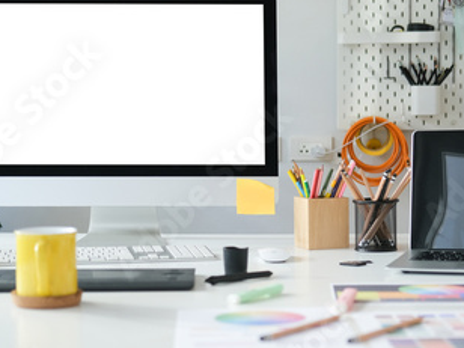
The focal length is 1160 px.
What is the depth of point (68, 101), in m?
2.226
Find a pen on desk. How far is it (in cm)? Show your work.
Position in the image: (341, 309)
Opposite edges: (262, 341), (354, 299)
Apparent size = √((354 − 262)² + (341 − 299)²) = 101 px
Real size ≈ 14.4 cm
Distance = focal length × real size / apparent size = 1160 × 14.4 / 101 = 165.4 cm
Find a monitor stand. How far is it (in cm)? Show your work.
Position in the image: (122, 226)
Opposite edges: (79, 240), (158, 225)
Apparent size = √((158 − 79)² + (240 − 225)²) = 80 px
Real size ≈ 16.3 cm
Distance = focal length × real size / apparent size = 1160 × 16.3 / 80 = 236.3 cm
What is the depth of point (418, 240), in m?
2.084
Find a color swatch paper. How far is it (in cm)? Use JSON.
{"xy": [440, 293], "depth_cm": 173.5}
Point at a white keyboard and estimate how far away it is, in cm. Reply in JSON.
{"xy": [112, 255], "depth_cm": 203.6}
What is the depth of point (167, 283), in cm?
178.4
